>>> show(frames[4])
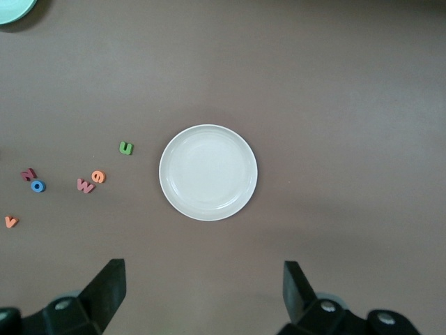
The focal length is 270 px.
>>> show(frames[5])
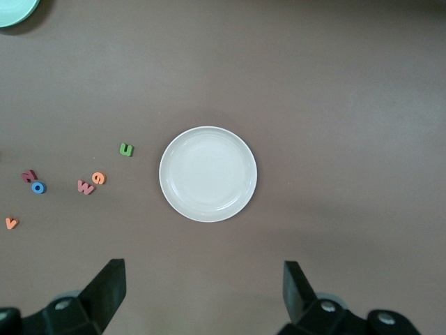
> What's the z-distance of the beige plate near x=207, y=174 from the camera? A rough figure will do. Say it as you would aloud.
Twenty-two inches
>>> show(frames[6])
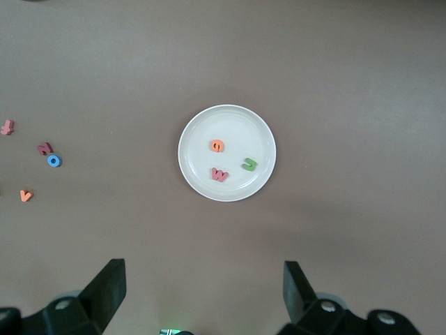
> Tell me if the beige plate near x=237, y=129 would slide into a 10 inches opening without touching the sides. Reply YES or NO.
YES
